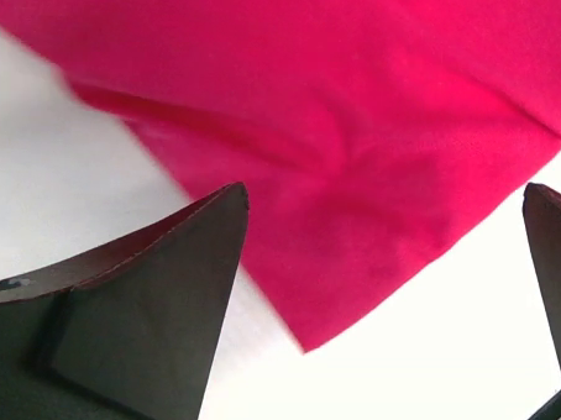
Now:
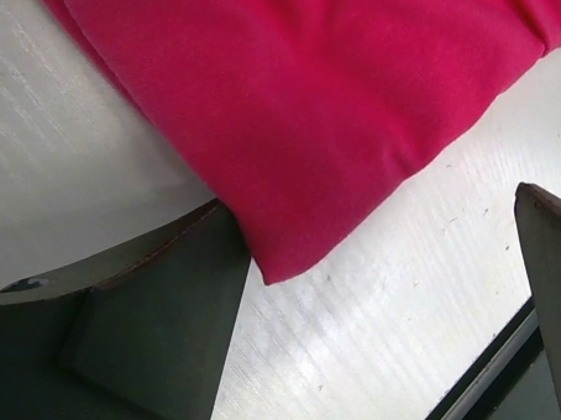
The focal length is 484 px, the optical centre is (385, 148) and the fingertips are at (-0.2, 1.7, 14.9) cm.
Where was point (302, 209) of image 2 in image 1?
[326, 298]
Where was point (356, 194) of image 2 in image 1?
[375, 283]
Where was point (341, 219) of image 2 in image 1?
[364, 301]
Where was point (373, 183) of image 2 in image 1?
[391, 273]
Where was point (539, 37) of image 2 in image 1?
[554, 134]
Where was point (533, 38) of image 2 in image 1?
[548, 136]
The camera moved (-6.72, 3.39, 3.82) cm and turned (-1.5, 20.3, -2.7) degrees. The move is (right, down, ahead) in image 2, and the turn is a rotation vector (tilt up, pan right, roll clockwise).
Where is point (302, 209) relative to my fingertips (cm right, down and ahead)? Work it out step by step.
Same point in image 1: (326, 298)
Lens distortion: small
Without the rotation = (326, 298) rotated by (1.5, -20.3, 2.7) degrees = (129, 293)
Disparity in x = 129 - 302 = -173 px
Pixels from centre = 129 - 385 = -256 px
Depth = (focal length * move right - pixels from centre * move ahead) / disparity = (484 * (-6.72) - (-256) * 3.82) / (-173) = (-3252.48 - (-977.92)) / (-173) = -2274.56 / (-173) = 13.1 cm
Right of the camera = (x - centre x) * depth / focal length = (302 - 385) * 13.1 / 484 = -2.2 cm
Down from the camera = (y - centre y) * depth / focal length = (209 - 148) * 13.1 / 484 = 1.7 cm
From the fingertips = (right, down, depth) - fingertips = (-2.2, 1.7, 13.1) - (-0.2, 1.7, 14.9) = (-2.0, 0.0, -1.8) cm
Is that point where the fingertips would close? maybe
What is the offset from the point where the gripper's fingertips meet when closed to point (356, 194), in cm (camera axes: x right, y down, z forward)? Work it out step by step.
Same point in image 1: (375, 283)
Lens distortion: small
Without the rotation = (375, 283) rotated by (1.5, -20.3, 2.7) degrees = (189, 274)
Disparity in x = 189 - 356 = -167 px
Pixels from centre = 189 - 385 = -196 px
Depth = (focal length * move right - pixels from centre * move ahead) / disparity = (484 * (-6.72) - (-196) * 3.82) / (-167) = (-3252.48 - (-748.72)) / (-167) = -2503.76 / (-167) = 15.0 cm
Right of the camera = (x - centre x) * depth / focal length = (356 - 385) * 15.0 / 484 = -0.9 cm
Down from the camera = (y - centre y) * depth / focal length = (194 - 148) * 15.0 / 484 = 1.4 cm
From the fingertips = (right, down, depth) - fingertips = (-0.9, 1.4, 15.0) - (-0.2, 1.7, 14.9) = (-0.7, -0.3, 0.1) cm
Is that point where the fingertips would close? yes
